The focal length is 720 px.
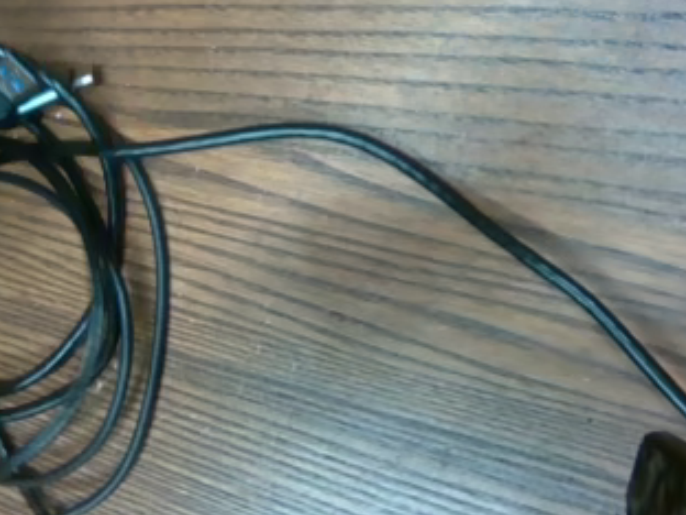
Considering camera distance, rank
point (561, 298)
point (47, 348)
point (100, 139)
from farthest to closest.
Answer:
point (47, 348) → point (100, 139) → point (561, 298)

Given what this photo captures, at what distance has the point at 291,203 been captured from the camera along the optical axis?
22.1 cm

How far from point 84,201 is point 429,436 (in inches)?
5.32

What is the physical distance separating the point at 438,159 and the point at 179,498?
0.473 feet

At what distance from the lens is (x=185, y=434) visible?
0.243 metres

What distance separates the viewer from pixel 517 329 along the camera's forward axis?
0.212 metres

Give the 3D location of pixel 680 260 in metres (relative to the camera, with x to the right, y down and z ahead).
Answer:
(0.090, 0.000, 0.199)

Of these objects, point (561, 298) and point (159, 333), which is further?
point (159, 333)

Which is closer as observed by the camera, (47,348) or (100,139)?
(100,139)

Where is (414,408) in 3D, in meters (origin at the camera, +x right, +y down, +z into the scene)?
(0.021, 0.045, 0.222)

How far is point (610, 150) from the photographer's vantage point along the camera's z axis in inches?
7.80

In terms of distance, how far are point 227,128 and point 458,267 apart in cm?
8.3

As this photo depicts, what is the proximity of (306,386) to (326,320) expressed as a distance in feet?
0.075

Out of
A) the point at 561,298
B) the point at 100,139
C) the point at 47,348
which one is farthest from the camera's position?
the point at 47,348

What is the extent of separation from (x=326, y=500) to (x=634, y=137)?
0.470 feet

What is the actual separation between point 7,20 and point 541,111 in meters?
0.181

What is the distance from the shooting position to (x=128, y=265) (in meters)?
0.238

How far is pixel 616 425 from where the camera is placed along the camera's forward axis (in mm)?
209

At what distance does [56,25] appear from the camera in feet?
0.758

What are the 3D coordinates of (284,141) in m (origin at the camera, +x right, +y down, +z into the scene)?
(-0.018, -0.036, 0.219)

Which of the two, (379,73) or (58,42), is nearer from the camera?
(379,73)

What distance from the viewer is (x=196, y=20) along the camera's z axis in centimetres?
21.9

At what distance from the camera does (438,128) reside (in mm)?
208
